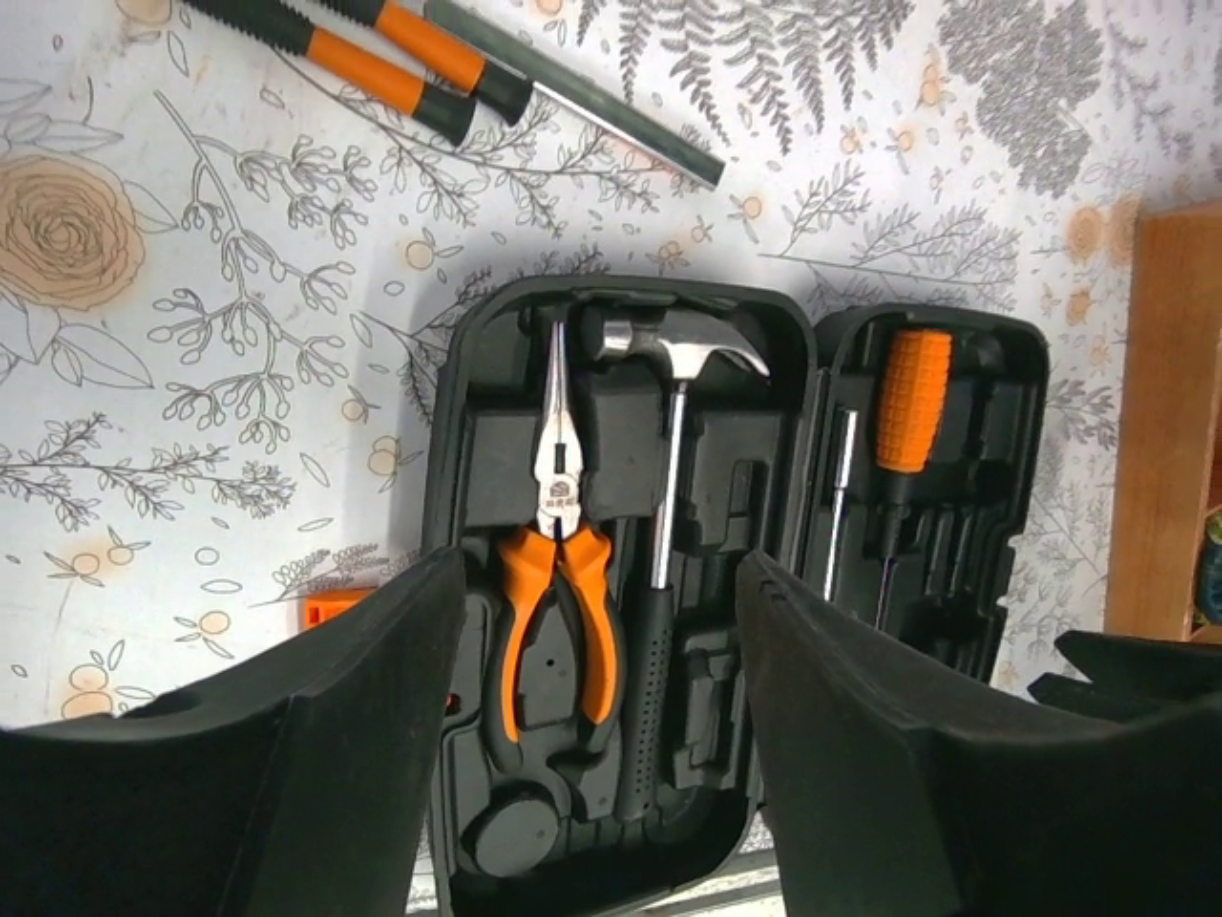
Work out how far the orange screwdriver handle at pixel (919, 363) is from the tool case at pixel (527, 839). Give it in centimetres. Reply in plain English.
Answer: Measured point to point, the orange screwdriver handle at pixel (919, 363) and the tool case at pixel (527, 839) are 25.2 cm apart.
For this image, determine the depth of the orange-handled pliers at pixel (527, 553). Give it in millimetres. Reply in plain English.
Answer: The distance from the camera to the orange-handled pliers at pixel (527, 553) is 253 mm.
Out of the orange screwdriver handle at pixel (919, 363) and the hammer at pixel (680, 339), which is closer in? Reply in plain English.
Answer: Looking at the orange screwdriver handle at pixel (919, 363) and the hammer at pixel (680, 339), the camera sits closer to the hammer.
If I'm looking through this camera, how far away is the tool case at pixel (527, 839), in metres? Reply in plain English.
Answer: In camera coordinates, the tool case at pixel (527, 839) has a depth of 0.286 m.
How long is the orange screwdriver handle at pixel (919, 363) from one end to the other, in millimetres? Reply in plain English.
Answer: Measured end to end, the orange screwdriver handle at pixel (919, 363) is approximately 63 mm.
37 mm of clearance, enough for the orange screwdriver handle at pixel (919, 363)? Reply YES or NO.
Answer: YES.
